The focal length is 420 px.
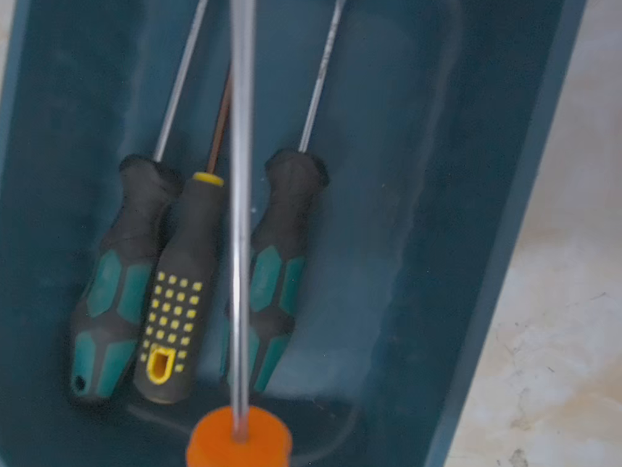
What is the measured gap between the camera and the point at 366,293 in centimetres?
18.8

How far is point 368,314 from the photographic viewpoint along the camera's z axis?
18.8cm

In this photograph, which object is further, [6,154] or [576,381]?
[576,381]

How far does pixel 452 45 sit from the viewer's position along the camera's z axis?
0.609 feet

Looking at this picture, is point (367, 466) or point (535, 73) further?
point (367, 466)

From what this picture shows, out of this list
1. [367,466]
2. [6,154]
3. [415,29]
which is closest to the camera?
[6,154]

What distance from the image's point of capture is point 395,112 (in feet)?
0.616

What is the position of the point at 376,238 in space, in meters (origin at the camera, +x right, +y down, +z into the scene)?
(0.027, 0.003, 0.188)

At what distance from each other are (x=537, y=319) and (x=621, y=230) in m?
0.046

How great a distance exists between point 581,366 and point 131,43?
234 millimetres

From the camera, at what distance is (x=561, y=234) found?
0.195 m

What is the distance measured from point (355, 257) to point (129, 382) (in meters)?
0.119

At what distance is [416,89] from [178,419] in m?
0.174

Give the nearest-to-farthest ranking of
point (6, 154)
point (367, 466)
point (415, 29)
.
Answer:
point (6, 154), point (367, 466), point (415, 29)

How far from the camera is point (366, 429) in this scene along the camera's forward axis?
0.592 ft

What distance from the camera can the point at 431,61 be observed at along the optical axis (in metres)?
0.187

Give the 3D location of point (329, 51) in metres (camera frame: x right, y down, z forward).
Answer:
(0.006, -0.069, 0.179)

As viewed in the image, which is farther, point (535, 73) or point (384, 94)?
point (384, 94)

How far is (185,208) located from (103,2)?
0.081m

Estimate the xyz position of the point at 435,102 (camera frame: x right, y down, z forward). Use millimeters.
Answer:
(49, -49, 187)

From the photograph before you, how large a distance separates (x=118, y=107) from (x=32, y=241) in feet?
0.224

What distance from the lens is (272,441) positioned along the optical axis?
0.239ft

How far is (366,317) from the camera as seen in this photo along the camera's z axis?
18.8cm
